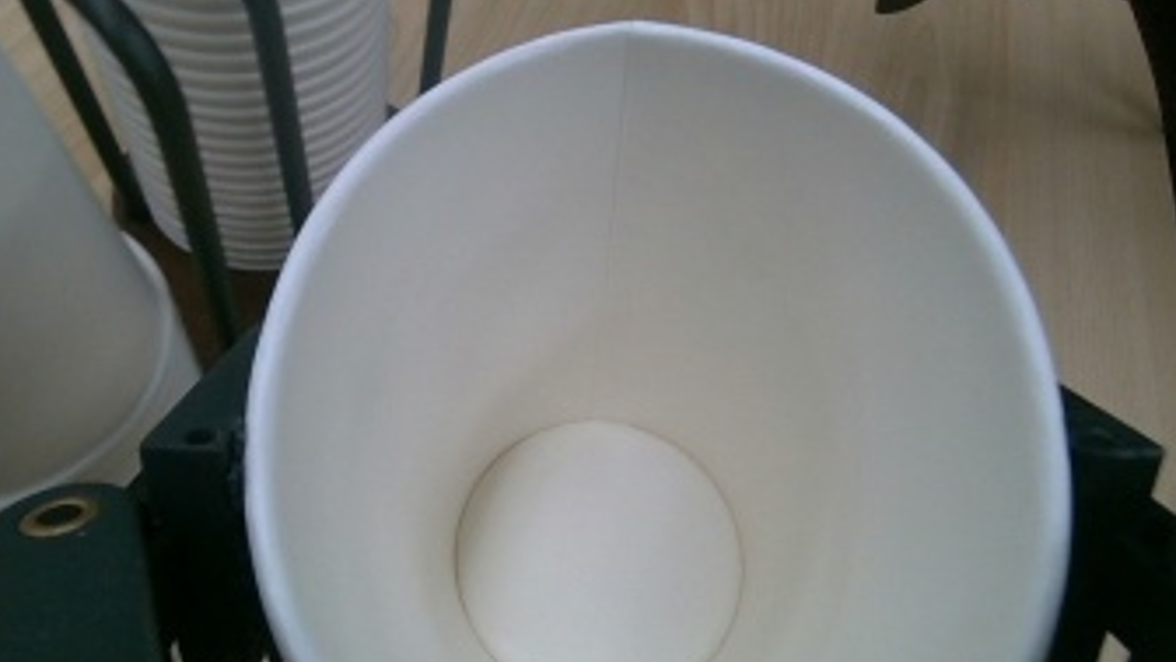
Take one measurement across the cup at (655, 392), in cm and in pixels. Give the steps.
Real size ≈ 6.6 cm
Edges: (253, 392), (1055, 392)
Apparent size = 1055 − 253 = 802 px
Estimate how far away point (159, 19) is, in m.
0.161
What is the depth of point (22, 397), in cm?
12.9
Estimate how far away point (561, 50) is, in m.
0.073
